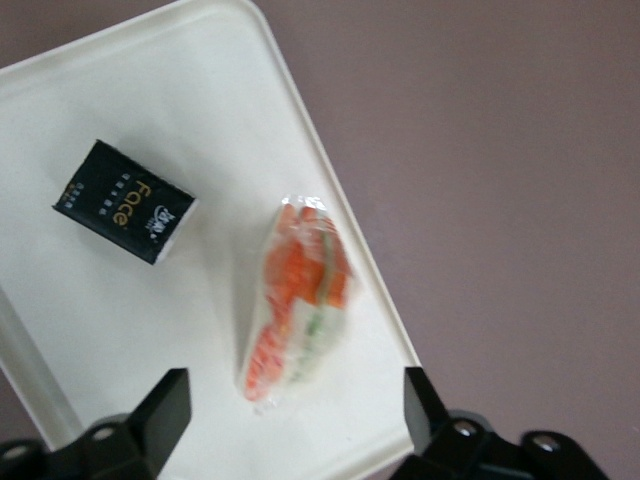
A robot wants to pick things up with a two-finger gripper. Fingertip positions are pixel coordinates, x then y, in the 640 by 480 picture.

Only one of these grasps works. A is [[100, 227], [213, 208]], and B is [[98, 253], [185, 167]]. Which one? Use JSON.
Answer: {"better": "B", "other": "finger_hits_object"}

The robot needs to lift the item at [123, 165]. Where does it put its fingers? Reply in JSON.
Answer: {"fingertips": [[107, 250], [165, 160]]}

